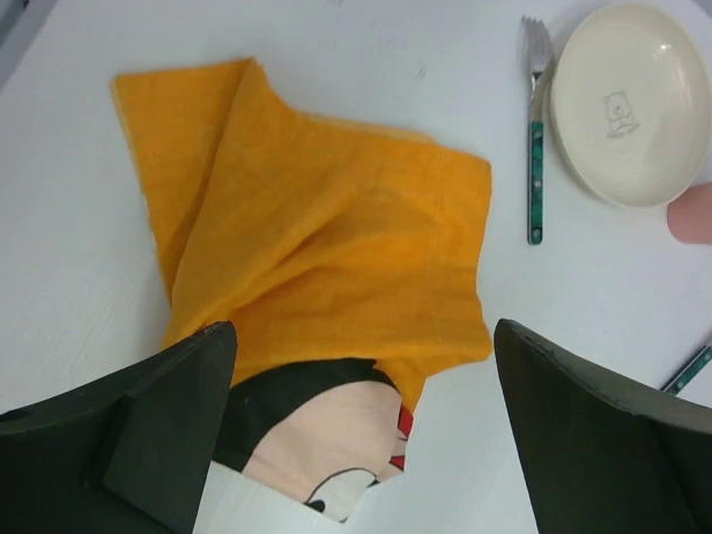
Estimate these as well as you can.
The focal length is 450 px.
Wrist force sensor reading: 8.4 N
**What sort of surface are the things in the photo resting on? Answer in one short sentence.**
They are resting on a plain white surface.

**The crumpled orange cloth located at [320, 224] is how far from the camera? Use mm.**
326 mm

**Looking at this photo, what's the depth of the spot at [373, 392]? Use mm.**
348 mm

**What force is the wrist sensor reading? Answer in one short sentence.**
The wrist force sensor reads 8.4 N.

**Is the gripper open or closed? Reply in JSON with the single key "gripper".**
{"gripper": "open"}

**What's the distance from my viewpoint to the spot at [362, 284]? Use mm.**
368 mm

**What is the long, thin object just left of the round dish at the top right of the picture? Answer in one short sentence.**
It is a fork with a green handle.

